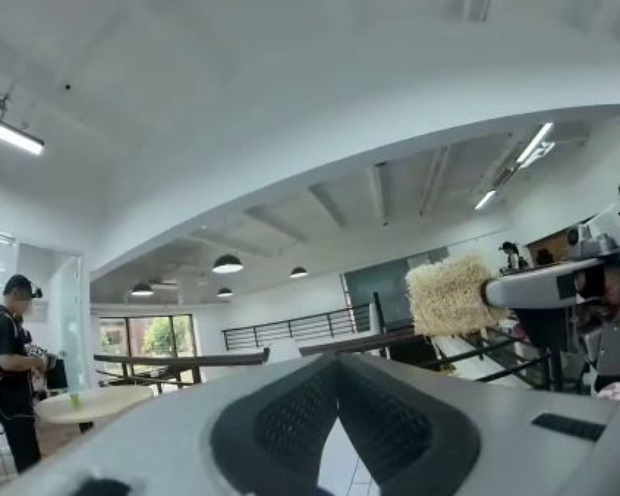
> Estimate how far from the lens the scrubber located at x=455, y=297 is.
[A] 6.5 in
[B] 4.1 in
A
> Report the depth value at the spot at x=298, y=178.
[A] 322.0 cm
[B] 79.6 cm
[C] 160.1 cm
C
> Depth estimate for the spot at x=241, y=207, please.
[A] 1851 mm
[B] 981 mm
A
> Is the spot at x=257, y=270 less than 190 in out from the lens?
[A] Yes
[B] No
B
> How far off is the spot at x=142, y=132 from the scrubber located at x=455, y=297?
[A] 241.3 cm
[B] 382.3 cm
B
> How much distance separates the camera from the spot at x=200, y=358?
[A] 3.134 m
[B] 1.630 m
B
